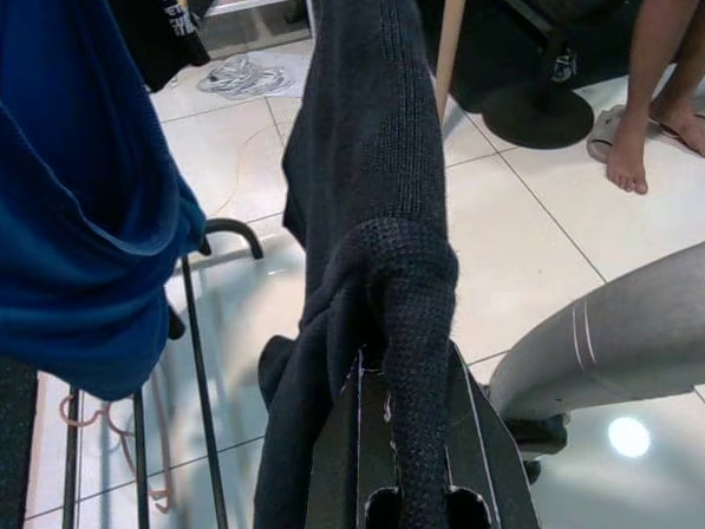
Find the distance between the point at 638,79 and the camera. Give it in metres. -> roughly 1.078 metres
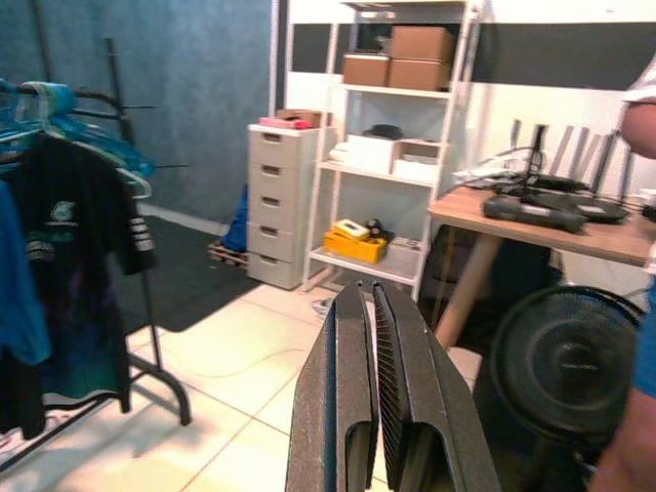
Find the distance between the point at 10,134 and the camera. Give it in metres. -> roughly 0.764 metres
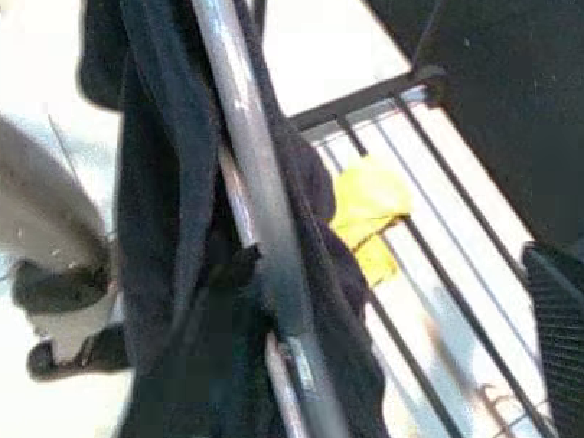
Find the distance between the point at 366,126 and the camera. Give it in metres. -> roughly 0.913 metres
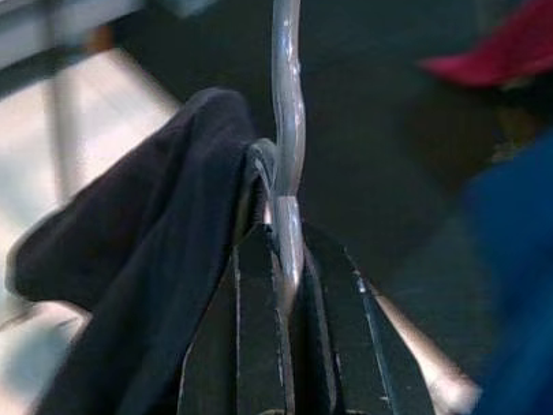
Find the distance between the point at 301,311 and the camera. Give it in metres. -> roughly 0.082 metres
